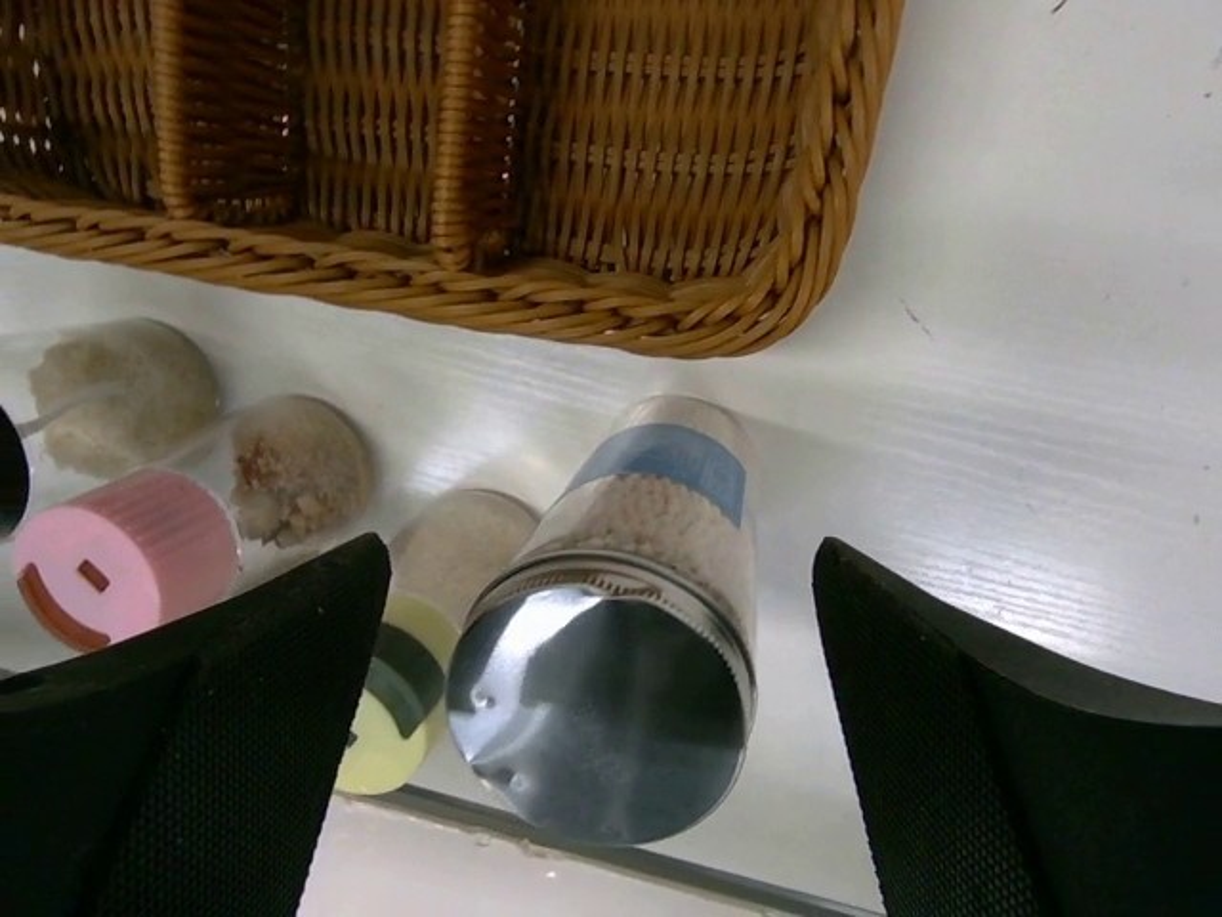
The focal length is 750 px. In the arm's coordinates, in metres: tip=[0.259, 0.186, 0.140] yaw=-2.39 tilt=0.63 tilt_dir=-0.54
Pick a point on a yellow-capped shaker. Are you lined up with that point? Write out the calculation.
Yellow-capped shaker: pixel (449, 574)
Spot straight below the gripper: (598, 549)
Gap right in the picture: about -0.066 m
Gap up in the picture: about -0.043 m
Picture right, in the arm's axes = (cos(yaw), sin(yaw)) = (cos(-2.39), sin(-2.39)) = (-0.731, -0.683)
Picture up, in the arm's axes = (-sin(yaw), cos(yaw)) = (0.683, -0.731)
Move = gap right * picture right + gap up * picture up = -0.066 * (-0.731, -0.683) + (-0.043) * (0.683, -0.731) = (0.019, 0.077) m
New position = tip + move = (0.259, 0.186) + (0.019, 0.077) = (0.278, 0.263) m
Length of the move = sqrt(0.019^2 + 0.077^2) = 0.079 m
Lined up (within 0.02 m)? 0.079 >= 0.02, so no
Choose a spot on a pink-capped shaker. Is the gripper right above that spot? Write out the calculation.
Pink-capped shaker: pixel (125, 554)
Spot straight below the gripper: (598, 549)
Gap right in the picture: about -0.135 m
Gap up in the picture: about -0.022 m
Picture right, in the arm's axes = (cos(yaw), sin(yaw)) = (cos(-2.39), sin(-2.39)) = (-0.731, -0.683)
Picture up, in the arm's axes = (-sin(yaw), cos(yaw)) = (0.683, -0.731)
Move = gap right * picture right + gap up * picture up = -0.135 * (-0.731, -0.683) + (-0.022) * (0.683, -0.731) = (0.084, 0.108) m
New position = tip + move = (0.259, 0.186) + (0.084, 0.108) = (0.343, 0.294) m
Length of the move = sqrt(0.084^2 + 0.108^2) = 0.137 m
Lined up (within 0.02 m)? 0.137 >= 0.02, so no
